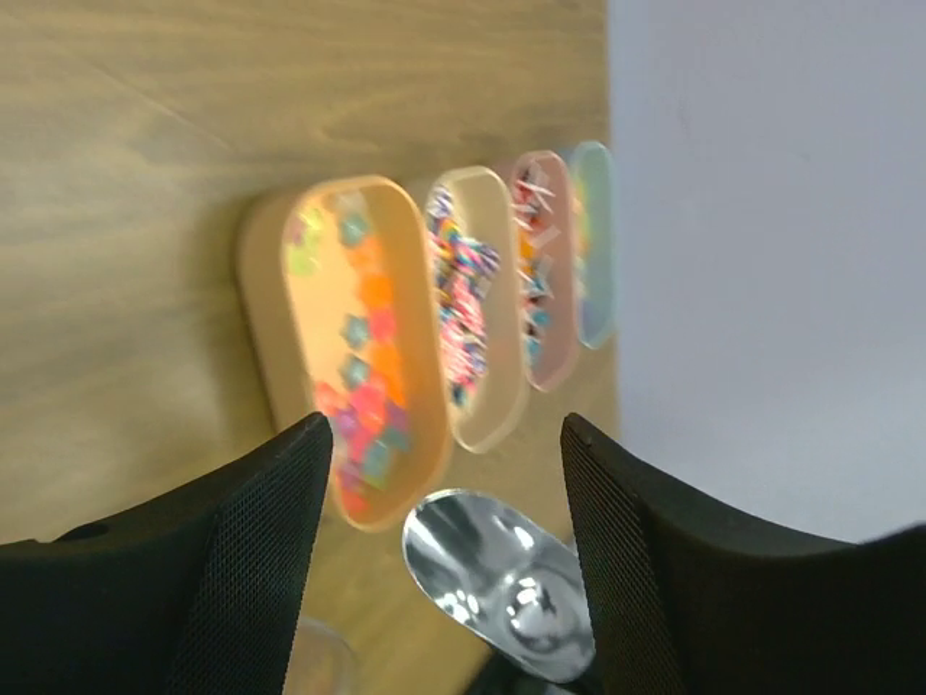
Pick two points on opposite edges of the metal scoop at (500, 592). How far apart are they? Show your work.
Physical span ≈ 5.0 cm
Edges: (473, 630), (545, 532)
Span in the image = √((545 − 473)² + (630 − 532)²) = 122 px
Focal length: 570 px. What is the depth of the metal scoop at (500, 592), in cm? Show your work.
Depth = focal length × physical span / span in the image = 570 × 5.0 / 122 = 23.4 cm
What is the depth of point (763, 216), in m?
0.64
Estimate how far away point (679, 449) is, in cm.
77.7
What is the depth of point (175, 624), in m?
0.07
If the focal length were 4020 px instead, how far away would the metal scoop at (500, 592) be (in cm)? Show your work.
Depth = focal length × physical span / span in the image = 4020 × 5.0 / 122 = 164.8 cm
